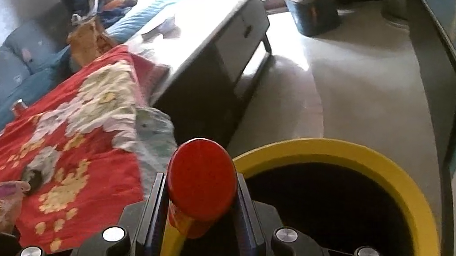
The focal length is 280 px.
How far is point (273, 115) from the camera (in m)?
1.138
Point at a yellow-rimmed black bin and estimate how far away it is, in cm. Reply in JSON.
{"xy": [404, 192], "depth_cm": 18.9}
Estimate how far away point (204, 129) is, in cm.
96.3
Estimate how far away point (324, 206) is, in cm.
29.0
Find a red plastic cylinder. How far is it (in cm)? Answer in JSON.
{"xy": [202, 179], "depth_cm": 10.4}
